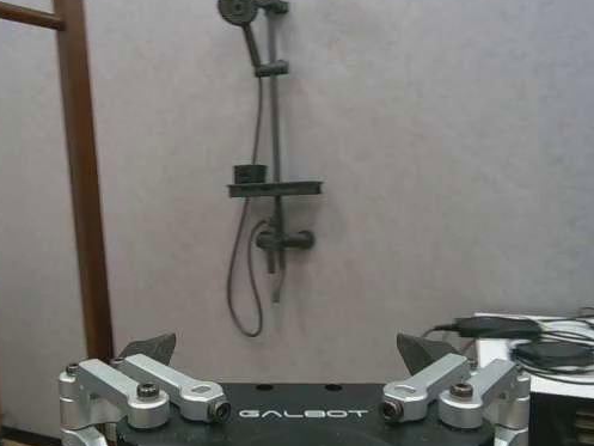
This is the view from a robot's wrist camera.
Along the camera's viewing axis, the wall shower near (274,124) is 148 cm out.
Pixel (330,255) sits 152 cm from the camera.
The distance between the lens and pixel (110,280) is 181 cm.
The estimated depth of pixel (524,327) from the camera is 113 cm.
From where the picture was taken, pixel (161,211) is about 171 cm away.
The Euclidean distance from the wall shower near (274,124) to pixel (330,255) measures 45 cm.
